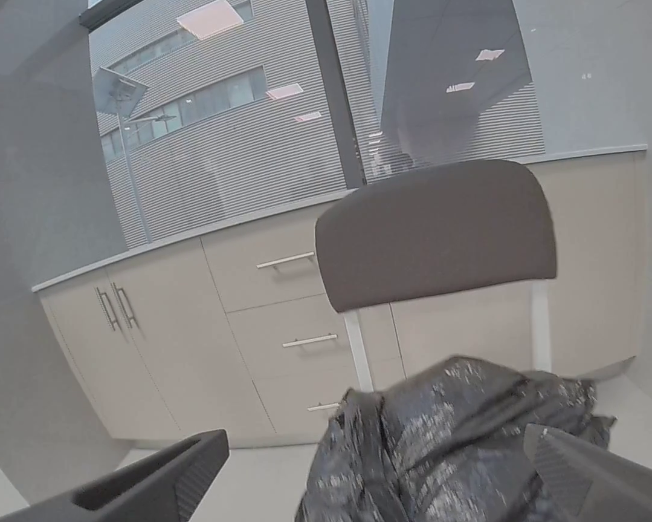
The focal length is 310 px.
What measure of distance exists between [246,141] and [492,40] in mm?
1096

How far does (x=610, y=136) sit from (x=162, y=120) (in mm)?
1739

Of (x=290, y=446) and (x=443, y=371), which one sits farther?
(x=290, y=446)

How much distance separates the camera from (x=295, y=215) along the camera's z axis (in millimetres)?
762

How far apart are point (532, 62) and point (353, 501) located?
1529mm

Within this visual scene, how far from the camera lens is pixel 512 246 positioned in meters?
0.43

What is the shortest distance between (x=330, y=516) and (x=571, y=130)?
4.332 ft

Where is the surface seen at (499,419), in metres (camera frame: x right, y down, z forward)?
(0.213, 0.198, 0.324)

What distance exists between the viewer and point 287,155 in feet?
4.12

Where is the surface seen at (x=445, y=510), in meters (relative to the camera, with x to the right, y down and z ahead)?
(0.110, 0.245, 0.237)

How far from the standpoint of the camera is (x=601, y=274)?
669mm

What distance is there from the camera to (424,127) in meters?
1.15

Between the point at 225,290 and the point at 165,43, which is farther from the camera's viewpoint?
the point at 165,43

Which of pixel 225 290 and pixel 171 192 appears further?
pixel 171 192

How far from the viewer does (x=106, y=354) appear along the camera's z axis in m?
0.97

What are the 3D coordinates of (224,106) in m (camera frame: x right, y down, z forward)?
(-0.439, -0.644, 1.238)

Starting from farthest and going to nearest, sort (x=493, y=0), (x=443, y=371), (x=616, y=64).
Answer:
(x=493, y=0) → (x=616, y=64) → (x=443, y=371)

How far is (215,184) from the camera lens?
1.32 metres

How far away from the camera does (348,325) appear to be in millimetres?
562

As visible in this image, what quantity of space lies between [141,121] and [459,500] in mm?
1706

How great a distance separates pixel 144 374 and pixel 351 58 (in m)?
1.38

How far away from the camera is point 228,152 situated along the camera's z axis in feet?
4.21

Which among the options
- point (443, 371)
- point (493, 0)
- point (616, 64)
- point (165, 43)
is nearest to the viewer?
point (443, 371)
